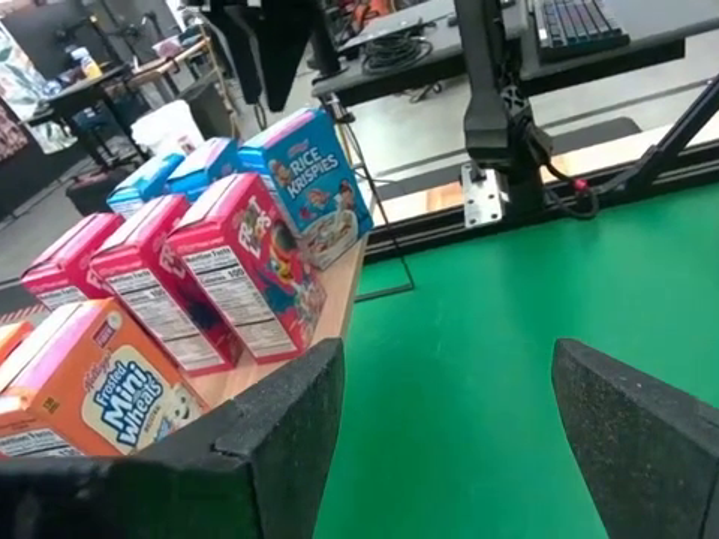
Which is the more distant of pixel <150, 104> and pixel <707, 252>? Pixel <150, 104>, by depth.
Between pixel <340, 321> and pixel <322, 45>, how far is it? Straight line: 33.2 inches.
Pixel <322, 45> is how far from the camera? About 41.2 inches.
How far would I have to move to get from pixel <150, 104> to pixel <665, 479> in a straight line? Around 184.2 inches, point to point.
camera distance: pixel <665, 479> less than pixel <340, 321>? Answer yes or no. yes
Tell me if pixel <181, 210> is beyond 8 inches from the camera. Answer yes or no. yes
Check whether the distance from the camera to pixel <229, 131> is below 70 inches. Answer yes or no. no
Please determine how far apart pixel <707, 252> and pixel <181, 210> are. ~20.0 inches
